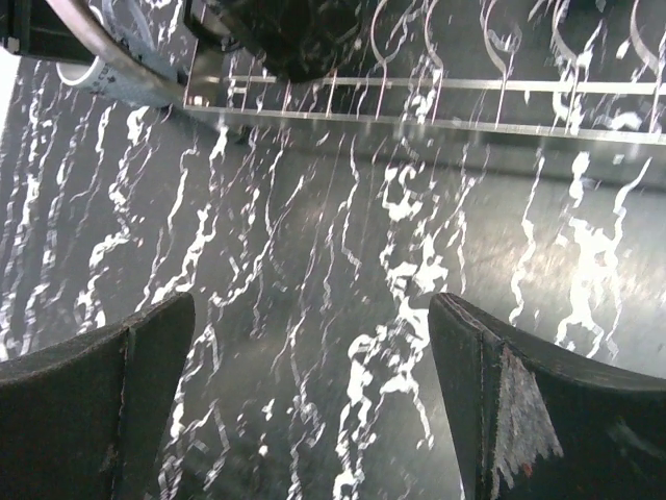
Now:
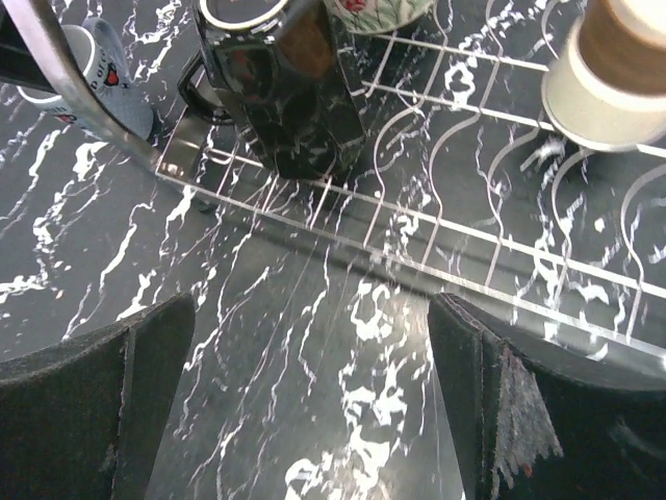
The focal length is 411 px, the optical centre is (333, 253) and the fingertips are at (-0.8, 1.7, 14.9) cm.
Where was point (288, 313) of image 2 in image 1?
[327, 212]
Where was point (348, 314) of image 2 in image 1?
[379, 201]
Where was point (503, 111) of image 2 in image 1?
out of view
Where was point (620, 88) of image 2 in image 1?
out of view
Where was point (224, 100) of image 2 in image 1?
[228, 23]
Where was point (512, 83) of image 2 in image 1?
out of view
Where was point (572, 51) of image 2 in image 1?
out of view
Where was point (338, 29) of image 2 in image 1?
out of view
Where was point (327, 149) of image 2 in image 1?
[331, 52]
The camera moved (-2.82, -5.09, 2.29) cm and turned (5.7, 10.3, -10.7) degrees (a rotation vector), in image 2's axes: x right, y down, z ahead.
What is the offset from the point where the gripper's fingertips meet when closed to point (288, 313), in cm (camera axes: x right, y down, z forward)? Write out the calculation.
Match in image 1: (327, 212)
Lens distortion: small
Without the rotation = (327, 212) rotated by (-5.7, -10.3, 10.7) degrees = (257, 245)
Shift in y = 245 - 313 = -68 px
Pixels from centre = 245 - 253 = -8 px
Depth = (focal length * move down - pixels from centre * move ahead) / shift = (411 * (-5.09) - (-8) * 2.29) / (-68) = (-2091.99 - (-18.32)) / (-68) = -2073.67 / (-68) = 30.5 cm
Right of the camera = (x - centre x) * depth / focal length = (288 - 333) * 30.5 / 411 = -3.3 cm
Down from the camera = (y - centre y) * depth / focal length = (313 - 253) * 30.5 / 411 = 4.5 cm
Offset = (right, down, depth) - fingertips = (-3.3, 4.5, 30.5) - (-0.8, 1.7, 14.9) = (-2.5, 2.8, 15.6) cm
Between the fingers? no
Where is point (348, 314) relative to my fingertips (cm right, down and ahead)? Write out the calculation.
Match in image 1: (379, 201)
Lens distortion: small
Without the rotation = (379, 201) rotated by (-5.7, -10.3, 10.7) degrees = (310, 245)
Shift in y = 245 - 314 = -69 px
Pixels from centre = 245 - 253 = -8 px
Depth = (focal length * move down - pixels from centre * move ahead) / shift = (411 * (-5.09) - (-8) * 2.29) / (-69) = (-2091.99 - (-18.32)) / (-69) = -2073.67 / (-69) = 30.1 cm
Right of the camera = (x - centre x) * depth / focal length = (348 - 333) * 30.1 / 411 = 1.1 cm
Down from the camera = (y - centre y) * depth / focal length = (314 - 253) * 30.1 / 411 = 4.5 cm
Offset = (right, down, depth) - fingertips = (1.1, 4.5, 30.1) - (-0.8, 1.7, 14.9) = (1.9, 2.8, 15.2) cm
Between the fingers? no
